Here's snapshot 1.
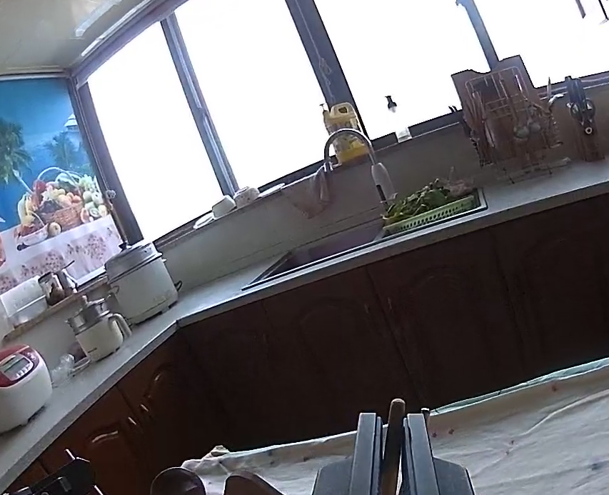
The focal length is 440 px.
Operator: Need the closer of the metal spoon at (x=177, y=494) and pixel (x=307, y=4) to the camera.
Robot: metal spoon at (x=177, y=494)
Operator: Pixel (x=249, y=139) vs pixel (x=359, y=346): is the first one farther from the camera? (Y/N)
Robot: Y
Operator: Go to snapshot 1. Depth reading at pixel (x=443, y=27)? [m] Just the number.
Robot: 1.61
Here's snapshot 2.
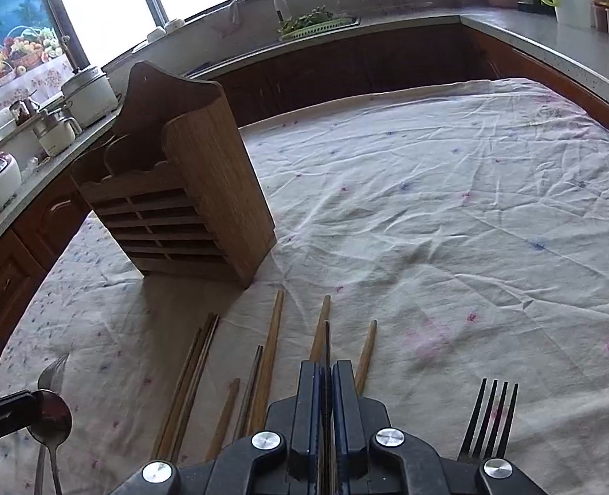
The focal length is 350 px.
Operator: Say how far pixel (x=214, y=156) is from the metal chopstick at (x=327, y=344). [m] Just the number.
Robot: 0.14
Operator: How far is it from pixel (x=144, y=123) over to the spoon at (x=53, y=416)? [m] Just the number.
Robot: 0.23
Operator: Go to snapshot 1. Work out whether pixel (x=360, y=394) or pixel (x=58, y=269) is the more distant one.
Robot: pixel (x=58, y=269)
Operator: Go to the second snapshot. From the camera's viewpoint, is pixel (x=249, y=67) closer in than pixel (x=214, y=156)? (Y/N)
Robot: N
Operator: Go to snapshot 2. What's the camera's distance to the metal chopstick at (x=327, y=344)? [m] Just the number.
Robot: 0.21
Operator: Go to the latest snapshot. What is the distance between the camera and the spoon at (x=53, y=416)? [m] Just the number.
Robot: 0.15
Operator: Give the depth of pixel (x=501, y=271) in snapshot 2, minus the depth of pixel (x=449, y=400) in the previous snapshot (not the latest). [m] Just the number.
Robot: -1.02
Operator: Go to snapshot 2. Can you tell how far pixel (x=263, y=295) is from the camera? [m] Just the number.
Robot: 0.26
